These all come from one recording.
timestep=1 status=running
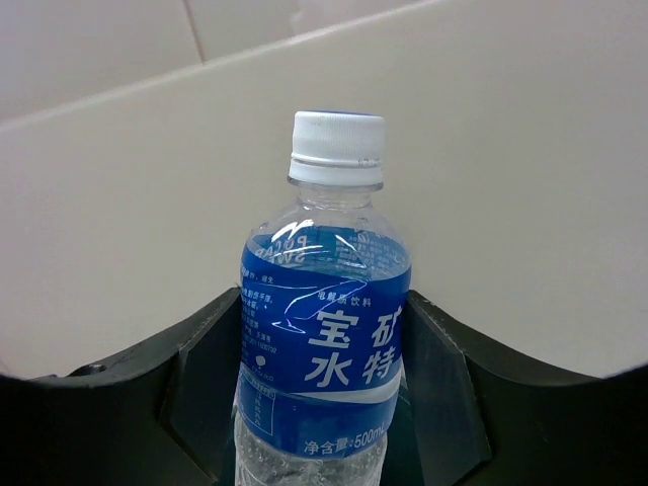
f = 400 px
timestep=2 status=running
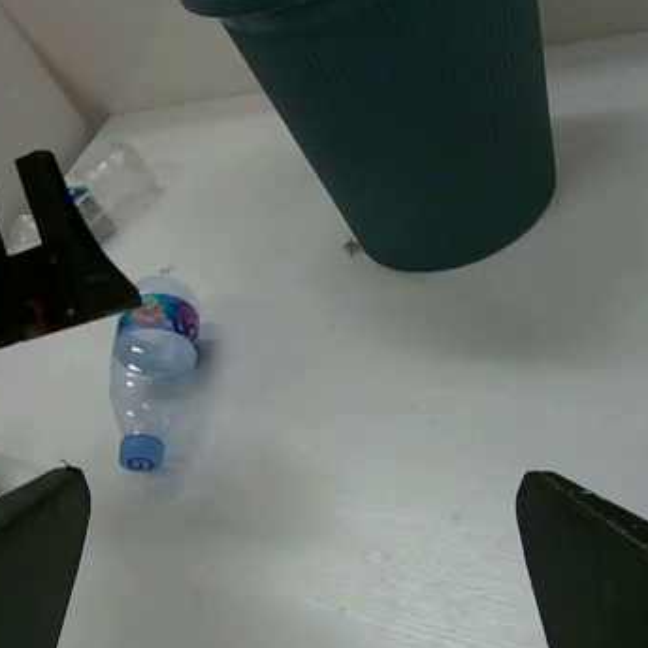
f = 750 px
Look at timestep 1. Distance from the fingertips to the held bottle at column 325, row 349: 3.5 centimetres.
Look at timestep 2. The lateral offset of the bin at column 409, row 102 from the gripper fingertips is 6.4 centimetres right.
